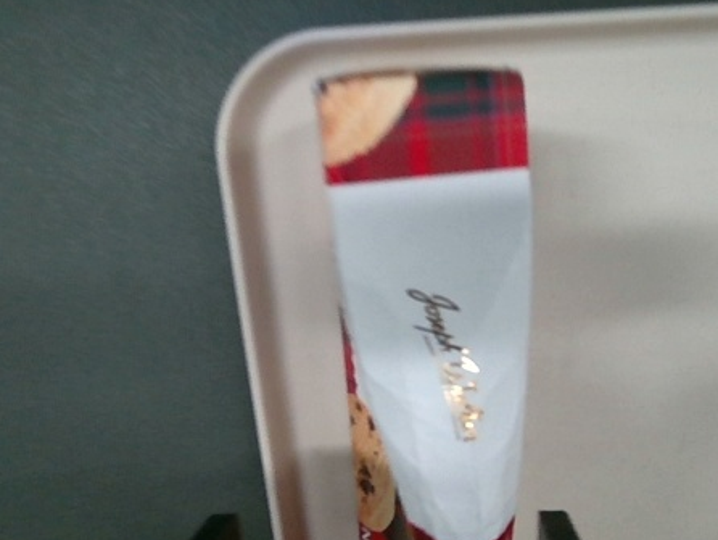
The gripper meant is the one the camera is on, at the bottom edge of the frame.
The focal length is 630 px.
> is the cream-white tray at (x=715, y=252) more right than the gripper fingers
yes
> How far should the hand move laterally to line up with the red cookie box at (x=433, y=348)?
0.013 metres to the right or so.
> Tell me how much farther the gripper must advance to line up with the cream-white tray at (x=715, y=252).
0.059 metres more.
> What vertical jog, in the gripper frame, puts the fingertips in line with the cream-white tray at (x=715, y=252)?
Shift 0.068 metres up.
